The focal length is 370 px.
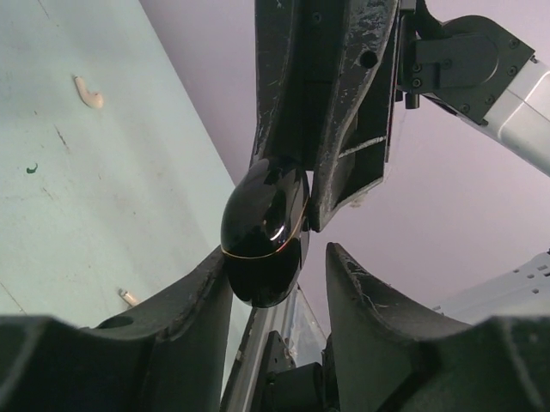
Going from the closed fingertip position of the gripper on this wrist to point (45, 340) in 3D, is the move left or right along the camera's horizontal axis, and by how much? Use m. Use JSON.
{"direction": "left", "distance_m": 0.027}

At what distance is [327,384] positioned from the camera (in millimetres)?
390

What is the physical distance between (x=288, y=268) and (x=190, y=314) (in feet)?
0.139

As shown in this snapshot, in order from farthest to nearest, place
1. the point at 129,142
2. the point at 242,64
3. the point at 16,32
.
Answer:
1. the point at 242,64
2. the point at 129,142
3. the point at 16,32

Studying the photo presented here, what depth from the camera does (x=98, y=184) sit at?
30.9cm

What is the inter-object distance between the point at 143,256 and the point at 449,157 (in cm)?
52.0

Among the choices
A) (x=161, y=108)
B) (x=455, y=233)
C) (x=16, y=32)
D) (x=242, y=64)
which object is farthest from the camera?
(x=455, y=233)

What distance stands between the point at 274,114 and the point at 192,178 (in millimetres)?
336

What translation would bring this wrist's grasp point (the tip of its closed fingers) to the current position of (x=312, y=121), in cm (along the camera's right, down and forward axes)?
(1.6, -6.0, 3.2)

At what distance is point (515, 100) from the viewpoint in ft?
0.824

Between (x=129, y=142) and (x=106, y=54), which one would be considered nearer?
(x=129, y=142)

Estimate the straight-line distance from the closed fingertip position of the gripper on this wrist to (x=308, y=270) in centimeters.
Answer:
58.1

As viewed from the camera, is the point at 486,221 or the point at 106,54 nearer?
the point at 106,54

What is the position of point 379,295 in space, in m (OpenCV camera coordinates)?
(0.026, 0.023, 0.093)

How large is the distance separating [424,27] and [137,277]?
11.19 inches

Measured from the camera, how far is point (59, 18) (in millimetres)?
350

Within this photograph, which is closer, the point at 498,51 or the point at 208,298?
the point at 208,298

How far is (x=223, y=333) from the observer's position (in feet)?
0.440

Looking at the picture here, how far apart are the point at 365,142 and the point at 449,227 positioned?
54.7cm

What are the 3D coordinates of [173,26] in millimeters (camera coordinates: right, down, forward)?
(-165, -292, 601)

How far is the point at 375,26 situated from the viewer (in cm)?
16.4

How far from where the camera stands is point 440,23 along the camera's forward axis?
236 mm

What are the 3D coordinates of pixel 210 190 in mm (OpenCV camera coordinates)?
(-90, -21, 517)

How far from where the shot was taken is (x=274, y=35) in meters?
0.178

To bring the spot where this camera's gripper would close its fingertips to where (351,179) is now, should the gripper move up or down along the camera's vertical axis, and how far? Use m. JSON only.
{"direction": "up", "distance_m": 0.032}

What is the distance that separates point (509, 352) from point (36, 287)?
0.251 m

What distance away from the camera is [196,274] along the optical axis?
11.1cm
